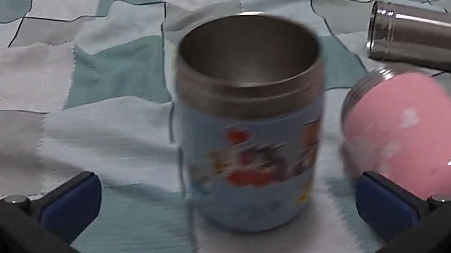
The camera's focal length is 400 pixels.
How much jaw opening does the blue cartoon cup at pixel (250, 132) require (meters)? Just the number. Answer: 0.073
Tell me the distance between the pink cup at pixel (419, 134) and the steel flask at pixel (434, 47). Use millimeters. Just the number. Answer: 209
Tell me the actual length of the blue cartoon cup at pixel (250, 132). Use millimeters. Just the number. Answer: 133
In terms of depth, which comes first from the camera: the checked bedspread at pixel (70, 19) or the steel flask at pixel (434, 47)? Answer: steel flask
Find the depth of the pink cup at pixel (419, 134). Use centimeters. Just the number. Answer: 21.2
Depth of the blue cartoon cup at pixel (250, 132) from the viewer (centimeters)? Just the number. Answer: 18.7
